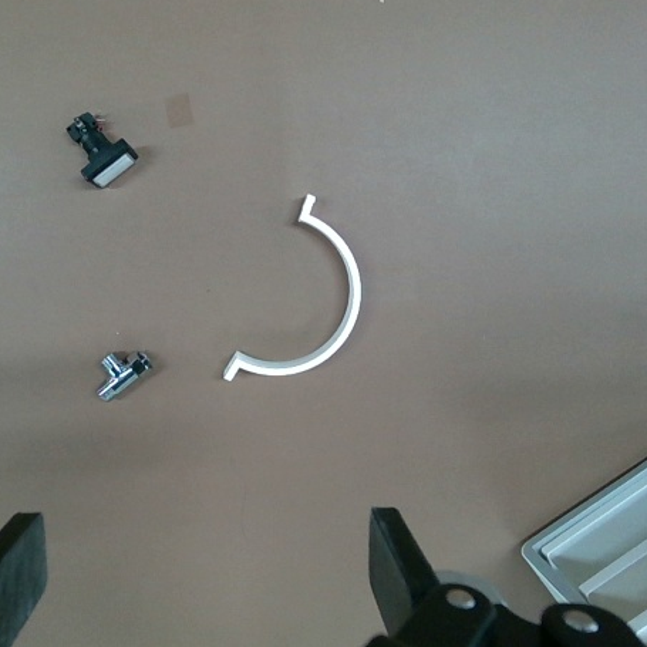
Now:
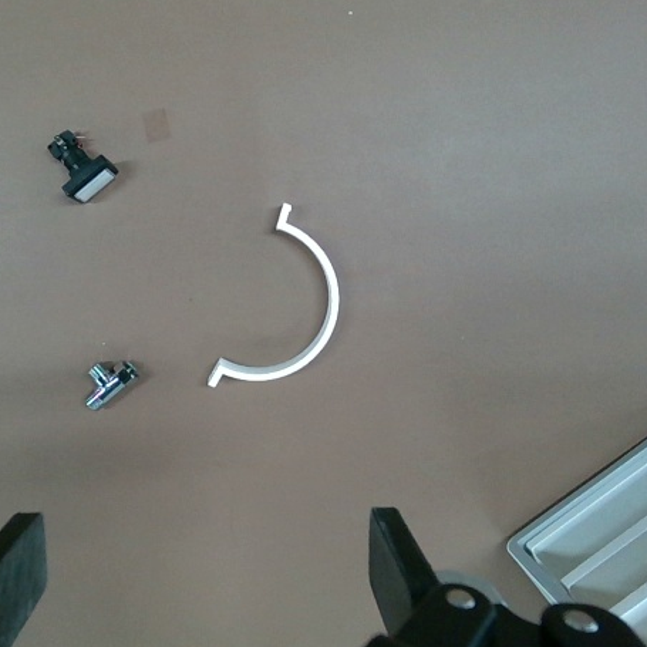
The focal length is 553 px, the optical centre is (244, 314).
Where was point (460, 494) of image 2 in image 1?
[475, 496]
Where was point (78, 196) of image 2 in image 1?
[97, 181]
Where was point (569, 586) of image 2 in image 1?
[587, 593]
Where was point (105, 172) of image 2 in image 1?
[126, 157]
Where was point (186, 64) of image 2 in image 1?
[212, 49]
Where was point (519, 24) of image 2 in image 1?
[554, 19]
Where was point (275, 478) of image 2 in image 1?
[288, 475]
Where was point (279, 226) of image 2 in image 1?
[301, 218]
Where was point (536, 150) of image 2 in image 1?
[566, 148]
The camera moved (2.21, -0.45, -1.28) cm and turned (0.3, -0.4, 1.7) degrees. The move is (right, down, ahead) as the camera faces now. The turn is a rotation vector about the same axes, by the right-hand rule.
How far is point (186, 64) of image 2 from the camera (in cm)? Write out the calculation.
In image 1: (212, 49)
Lens distortion: small
Without the rotation = (212, 49) rotated by (-0.3, 0.4, -1.7) degrees = (208, 54)
Shift in x = 208 - 186 = 22 px
Pixels from centre = 208 - 244 = -36 px
Depth = (focal length × move right - pixels from centre × move ahead) / shift = (553 × 2.21 - (-36) × (-1.28)) / 22 = (1222.13 - 46.08) / 22 = 1176.05 / 22 = 53.5 cm
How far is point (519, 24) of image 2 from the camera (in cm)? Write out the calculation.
In image 1: (554, 19)
Lens distortion: small
Without the rotation = (554, 19) rotated by (-0.3, 0.4, -1.7) degrees = (549, 12)
Shift in x = 549 - 519 = 30 px
Pixels from centre = 549 - 244 = 305 px
Depth = (focal length × move right - pixels from centre × move ahead) / shift = (553 × 2.21 - 305 × (-1.28)) / 30 = (1222.13 - (-390.4)) / 30 = 1612.53 / 30 = 53.8 cm
